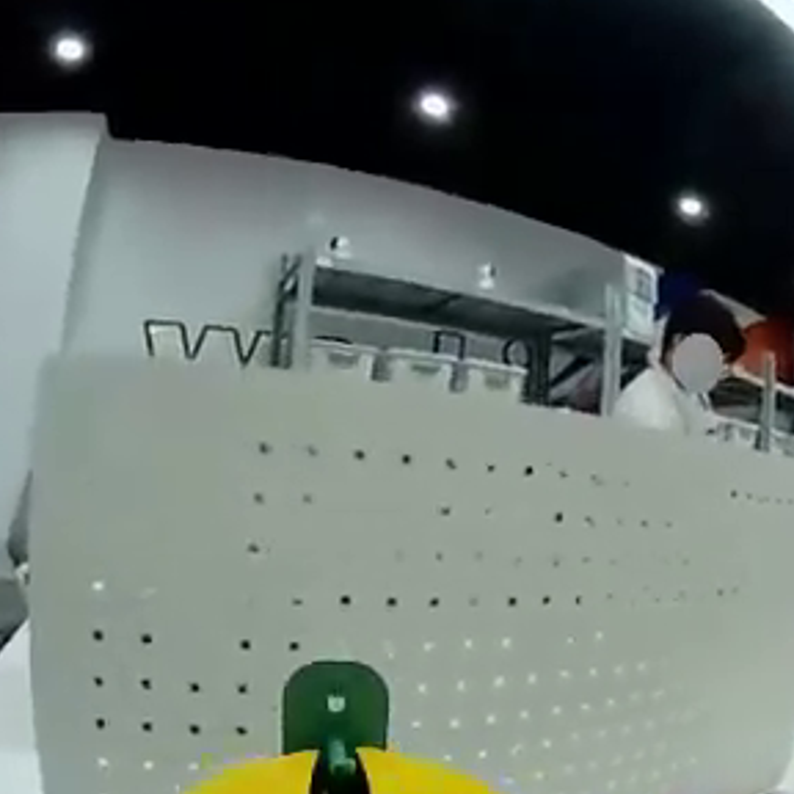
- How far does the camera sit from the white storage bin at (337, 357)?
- 221.9 cm
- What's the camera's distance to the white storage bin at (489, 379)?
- 235.2 cm
